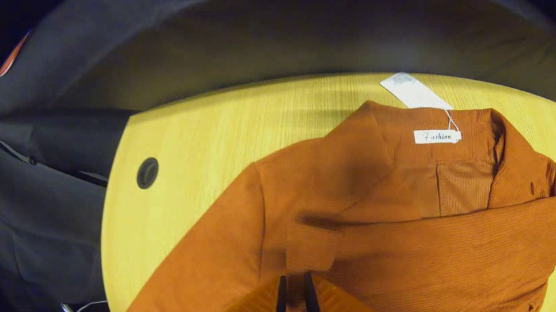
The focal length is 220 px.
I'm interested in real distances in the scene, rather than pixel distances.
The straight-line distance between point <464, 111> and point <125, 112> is 55.8 cm.
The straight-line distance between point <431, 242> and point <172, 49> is 32.1 cm.
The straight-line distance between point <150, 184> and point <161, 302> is 20.0 cm.
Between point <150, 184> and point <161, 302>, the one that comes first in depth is point <161, 302>.
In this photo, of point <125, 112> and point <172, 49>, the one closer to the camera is point <172, 49>.
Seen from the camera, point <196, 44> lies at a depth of 18.1 cm.
